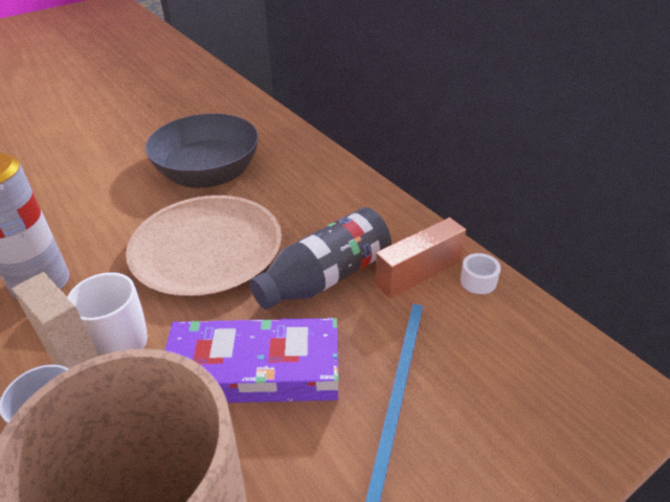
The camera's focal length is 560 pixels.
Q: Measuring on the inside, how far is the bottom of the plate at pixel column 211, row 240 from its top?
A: 1 centimeter
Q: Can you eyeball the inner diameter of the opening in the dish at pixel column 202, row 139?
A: 13 centimeters
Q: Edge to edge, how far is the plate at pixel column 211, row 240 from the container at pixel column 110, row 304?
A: 3 centimeters
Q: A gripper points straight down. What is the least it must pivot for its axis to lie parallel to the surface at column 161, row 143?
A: 25 deg
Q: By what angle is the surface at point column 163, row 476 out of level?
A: 87 deg
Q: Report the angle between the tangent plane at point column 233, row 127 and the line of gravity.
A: 22 deg
